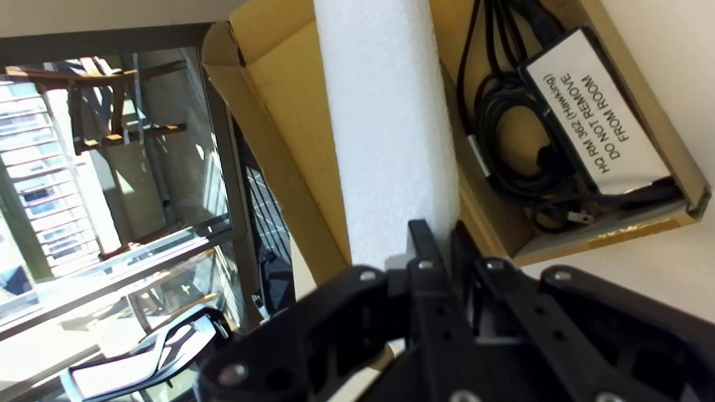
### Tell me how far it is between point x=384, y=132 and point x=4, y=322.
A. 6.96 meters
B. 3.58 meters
B

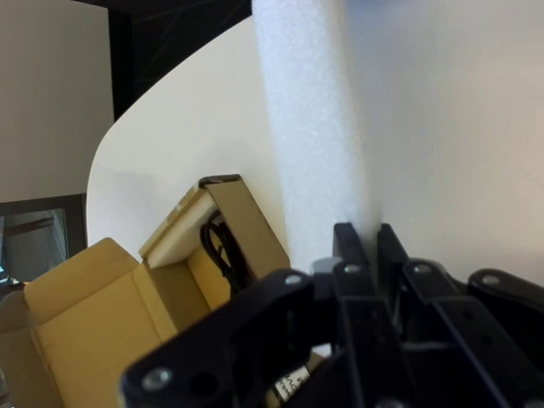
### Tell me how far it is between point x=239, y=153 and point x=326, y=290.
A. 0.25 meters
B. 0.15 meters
A

